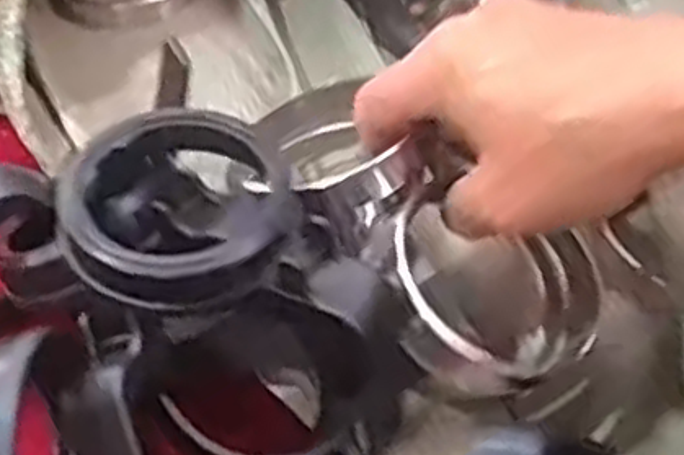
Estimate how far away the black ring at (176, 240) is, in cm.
32.9
